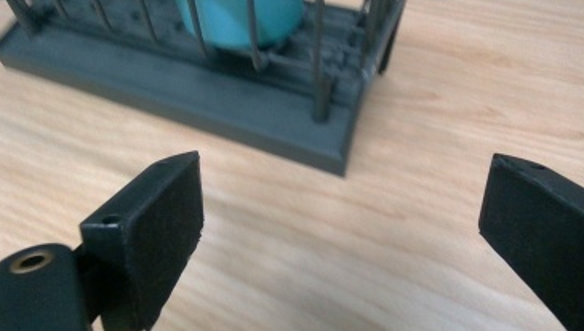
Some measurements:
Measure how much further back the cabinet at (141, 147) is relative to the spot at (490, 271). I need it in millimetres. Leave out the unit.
not in this picture
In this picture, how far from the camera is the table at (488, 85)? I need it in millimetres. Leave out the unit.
222
